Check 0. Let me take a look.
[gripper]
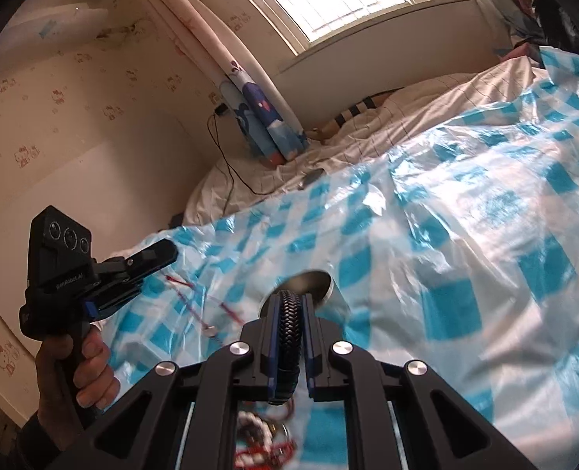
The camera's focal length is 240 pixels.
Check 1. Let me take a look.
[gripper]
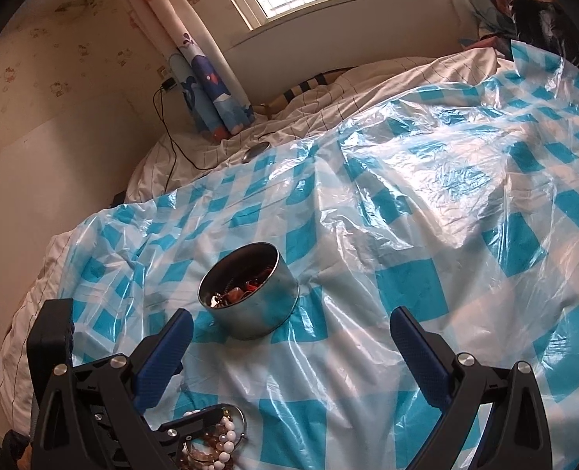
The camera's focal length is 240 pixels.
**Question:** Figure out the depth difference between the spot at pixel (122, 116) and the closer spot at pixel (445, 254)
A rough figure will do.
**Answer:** ~75 centimeters.

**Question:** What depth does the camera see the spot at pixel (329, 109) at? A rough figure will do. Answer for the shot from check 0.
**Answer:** ~98 centimeters.

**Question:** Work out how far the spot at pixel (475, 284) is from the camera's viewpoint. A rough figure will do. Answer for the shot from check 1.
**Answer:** ~14 centimeters.

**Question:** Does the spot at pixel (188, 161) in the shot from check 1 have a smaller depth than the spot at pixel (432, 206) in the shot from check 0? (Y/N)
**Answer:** N.

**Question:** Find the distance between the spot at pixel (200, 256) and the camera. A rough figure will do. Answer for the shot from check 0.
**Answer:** ~65 centimeters.

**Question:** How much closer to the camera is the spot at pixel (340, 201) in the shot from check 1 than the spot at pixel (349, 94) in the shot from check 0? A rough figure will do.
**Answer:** 61 centimeters.

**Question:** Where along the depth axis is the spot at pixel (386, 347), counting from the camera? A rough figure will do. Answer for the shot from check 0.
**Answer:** ~19 centimeters.

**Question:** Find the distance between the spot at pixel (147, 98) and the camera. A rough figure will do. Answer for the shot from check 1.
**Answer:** ~97 centimeters.

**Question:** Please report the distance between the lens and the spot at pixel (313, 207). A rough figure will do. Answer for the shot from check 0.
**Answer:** ~57 centimeters.

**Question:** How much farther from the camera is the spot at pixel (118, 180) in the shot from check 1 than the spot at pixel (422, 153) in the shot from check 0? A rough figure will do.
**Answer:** 47 centimeters.

